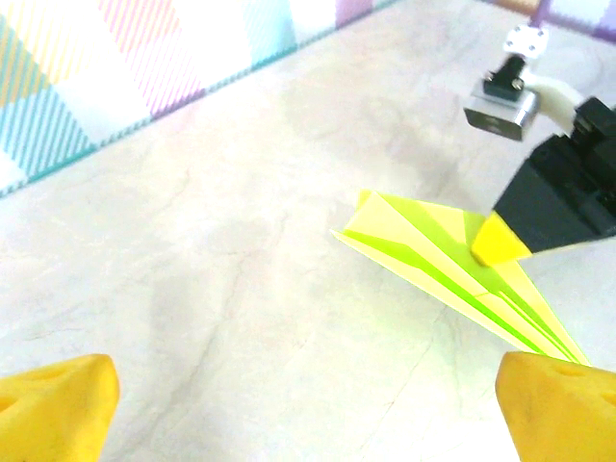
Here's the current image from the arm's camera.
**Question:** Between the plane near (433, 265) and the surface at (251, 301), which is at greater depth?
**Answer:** the surface at (251, 301)

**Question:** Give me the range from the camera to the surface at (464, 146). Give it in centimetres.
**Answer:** 42.9 cm

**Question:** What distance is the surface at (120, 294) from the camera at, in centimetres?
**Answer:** 35.3 cm

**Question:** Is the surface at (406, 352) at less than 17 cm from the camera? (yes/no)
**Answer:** no

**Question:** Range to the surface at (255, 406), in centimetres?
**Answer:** 28.3 cm

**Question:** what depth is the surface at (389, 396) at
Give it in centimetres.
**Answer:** 27.9 cm

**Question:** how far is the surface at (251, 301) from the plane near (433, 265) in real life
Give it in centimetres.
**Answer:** 16.2 cm

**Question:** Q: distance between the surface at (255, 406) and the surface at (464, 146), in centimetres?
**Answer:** 34.9 cm

